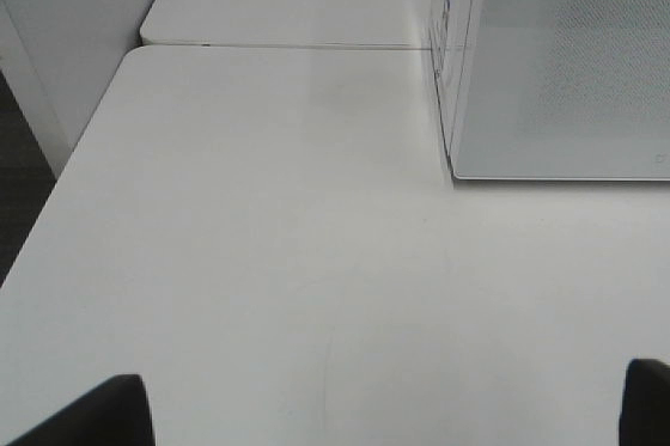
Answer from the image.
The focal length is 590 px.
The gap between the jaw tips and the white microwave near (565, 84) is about 38.8 centimeters.
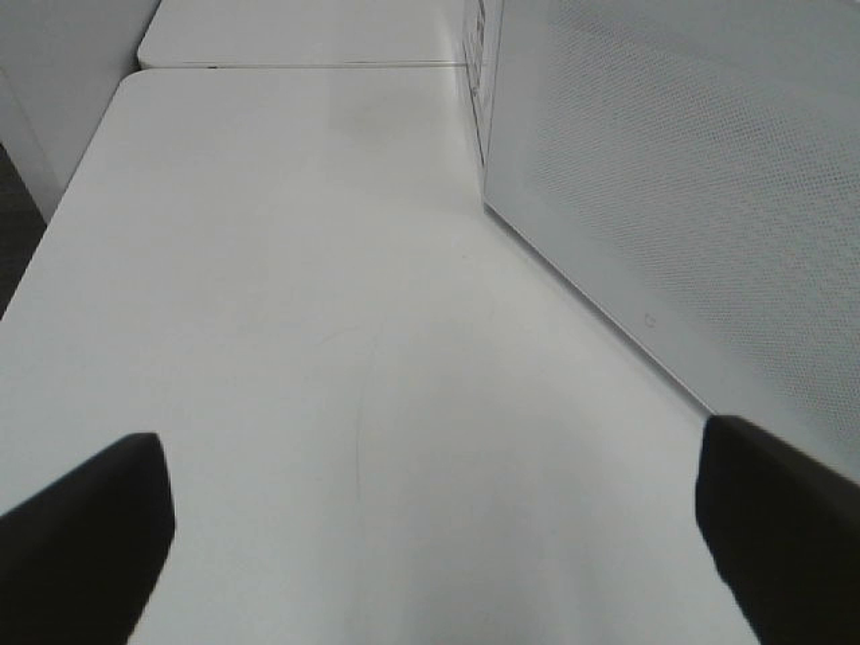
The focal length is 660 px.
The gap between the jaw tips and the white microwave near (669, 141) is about 27.8 centimeters.
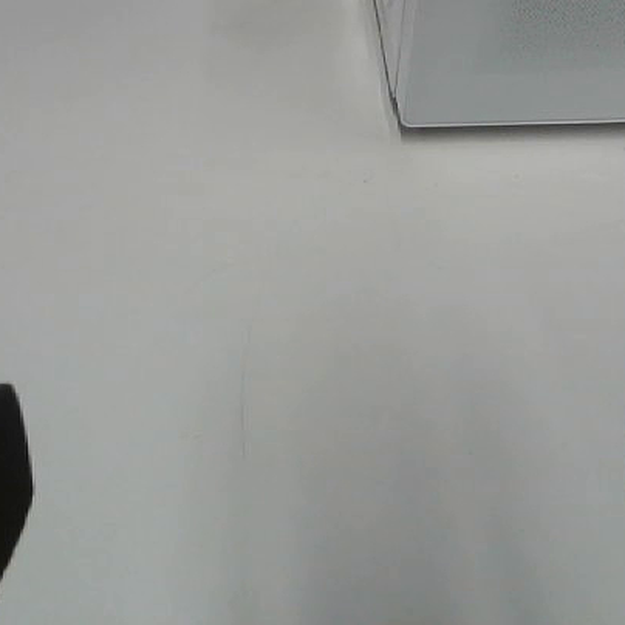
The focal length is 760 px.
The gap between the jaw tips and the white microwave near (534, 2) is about 38.7 centimeters.
